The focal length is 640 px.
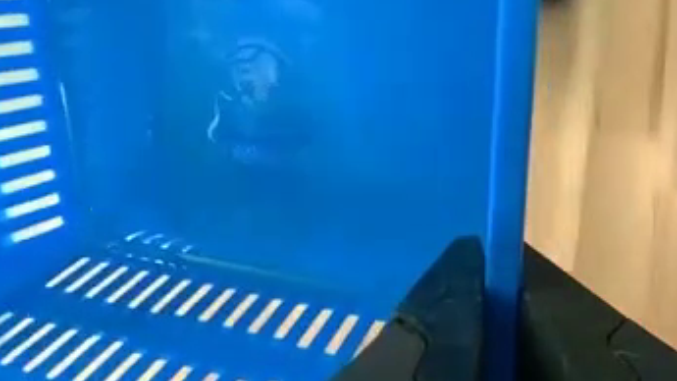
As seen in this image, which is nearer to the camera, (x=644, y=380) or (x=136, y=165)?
(x=644, y=380)

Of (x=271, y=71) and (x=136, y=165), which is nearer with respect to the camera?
(x=271, y=71)

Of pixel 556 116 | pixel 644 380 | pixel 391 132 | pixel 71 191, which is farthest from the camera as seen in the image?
pixel 556 116

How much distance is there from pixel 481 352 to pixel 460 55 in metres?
0.09

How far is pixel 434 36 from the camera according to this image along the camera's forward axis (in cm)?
14.7

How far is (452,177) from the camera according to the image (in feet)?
0.51

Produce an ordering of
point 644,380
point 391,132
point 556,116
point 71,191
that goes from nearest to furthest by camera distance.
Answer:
point 644,380 → point 391,132 → point 71,191 → point 556,116

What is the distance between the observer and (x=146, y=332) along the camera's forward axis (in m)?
0.18

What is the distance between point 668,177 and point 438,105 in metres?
0.13

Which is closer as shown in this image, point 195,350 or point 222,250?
point 195,350

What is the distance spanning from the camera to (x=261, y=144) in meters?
0.18

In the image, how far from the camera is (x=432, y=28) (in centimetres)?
14.6

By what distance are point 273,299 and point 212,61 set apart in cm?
6.7

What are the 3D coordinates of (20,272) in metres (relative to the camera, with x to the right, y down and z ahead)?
(-0.092, 0.024, 0.205)

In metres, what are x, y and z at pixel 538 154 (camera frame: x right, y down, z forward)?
(0.081, -0.015, 0.249)

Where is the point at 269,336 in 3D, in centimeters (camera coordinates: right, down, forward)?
(-1.7, 3.8, 17.2)

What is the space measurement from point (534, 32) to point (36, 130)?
0.17m

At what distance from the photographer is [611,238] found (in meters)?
0.23

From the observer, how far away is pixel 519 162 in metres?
0.08

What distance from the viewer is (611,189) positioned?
0.24 m

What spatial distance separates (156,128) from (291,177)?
0.150 feet

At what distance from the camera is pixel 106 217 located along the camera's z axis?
0.704 ft
